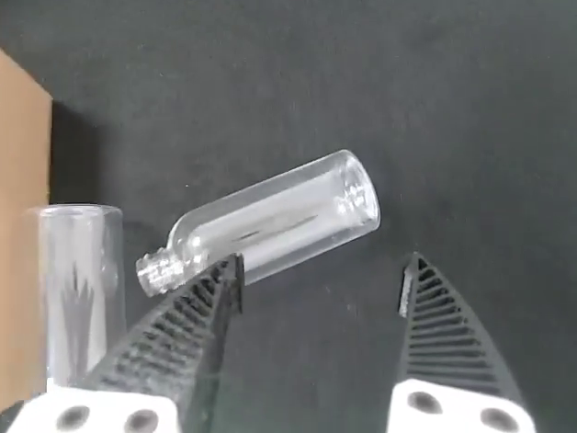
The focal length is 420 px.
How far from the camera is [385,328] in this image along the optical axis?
216mm

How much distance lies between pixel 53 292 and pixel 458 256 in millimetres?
196

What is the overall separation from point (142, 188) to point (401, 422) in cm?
18.3

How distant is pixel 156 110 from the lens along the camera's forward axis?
0.746 feet

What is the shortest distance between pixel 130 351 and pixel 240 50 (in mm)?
189

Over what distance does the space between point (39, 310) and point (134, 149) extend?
91 millimetres

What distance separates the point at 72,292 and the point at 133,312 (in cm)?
3.8

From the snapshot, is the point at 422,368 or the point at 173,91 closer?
the point at 422,368

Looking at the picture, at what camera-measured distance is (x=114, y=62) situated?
0.757 ft

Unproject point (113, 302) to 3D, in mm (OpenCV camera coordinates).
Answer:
(-82, 41, 197)

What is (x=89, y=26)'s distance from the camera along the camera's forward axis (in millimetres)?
233

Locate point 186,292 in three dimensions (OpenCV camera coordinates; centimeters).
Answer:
(-2.8, 2.1, 11.3)

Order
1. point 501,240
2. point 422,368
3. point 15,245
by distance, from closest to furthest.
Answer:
point 422,368 < point 15,245 < point 501,240

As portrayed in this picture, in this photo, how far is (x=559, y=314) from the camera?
0.22 metres

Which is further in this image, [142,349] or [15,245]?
[15,245]

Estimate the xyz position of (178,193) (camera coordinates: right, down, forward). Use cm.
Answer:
(-5.8, -1.2, 22.1)

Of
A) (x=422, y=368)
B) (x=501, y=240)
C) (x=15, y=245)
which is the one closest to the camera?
(x=422, y=368)

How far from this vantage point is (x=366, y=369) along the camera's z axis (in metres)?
0.21

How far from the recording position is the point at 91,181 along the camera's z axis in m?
0.22

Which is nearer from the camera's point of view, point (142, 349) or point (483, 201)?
point (142, 349)

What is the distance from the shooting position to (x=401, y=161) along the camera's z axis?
229 mm

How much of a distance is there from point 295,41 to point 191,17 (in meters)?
0.06

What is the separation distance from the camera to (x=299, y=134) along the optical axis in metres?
0.23
